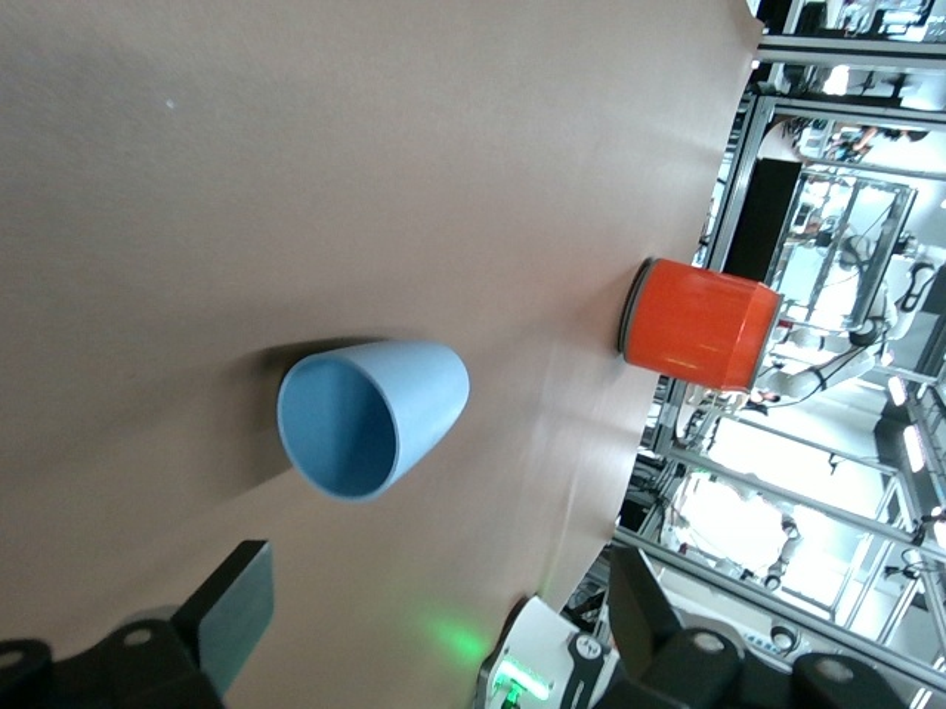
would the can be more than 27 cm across No.
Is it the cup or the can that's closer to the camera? Comparing the cup with the can, the nearer to the camera is the cup.
